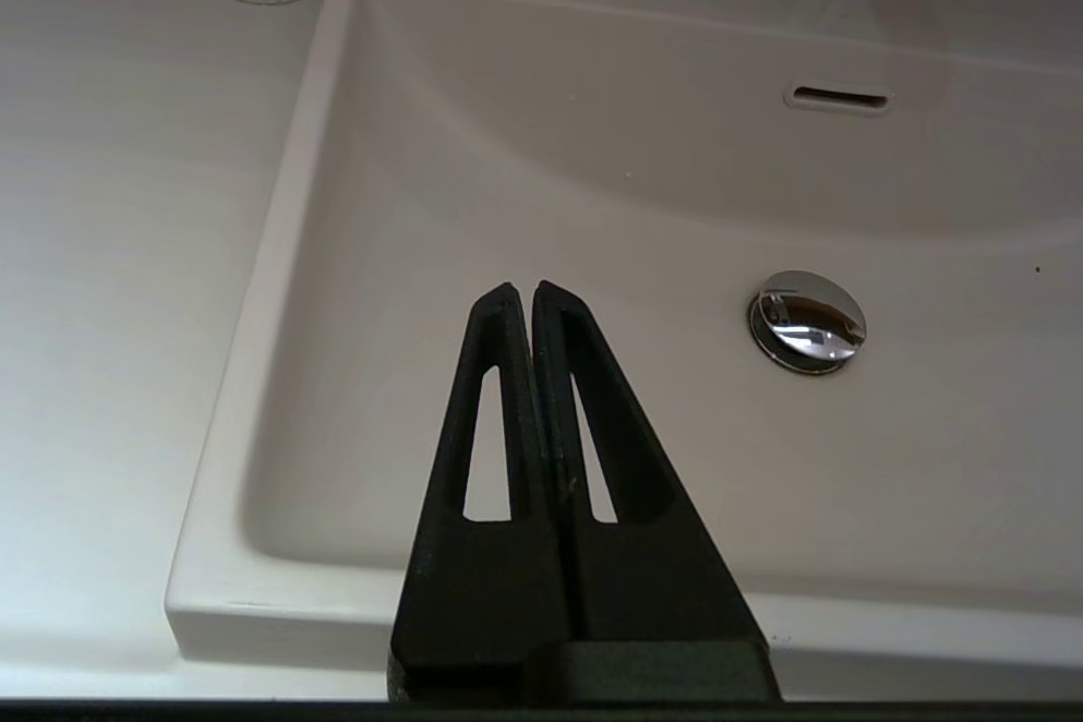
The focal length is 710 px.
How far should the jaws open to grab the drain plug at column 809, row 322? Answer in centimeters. 6.2 cm
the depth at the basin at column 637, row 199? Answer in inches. 17.2 in
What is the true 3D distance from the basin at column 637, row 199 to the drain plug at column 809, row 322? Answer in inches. 4.9 in
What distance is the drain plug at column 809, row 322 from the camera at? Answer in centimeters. 39.7 cm
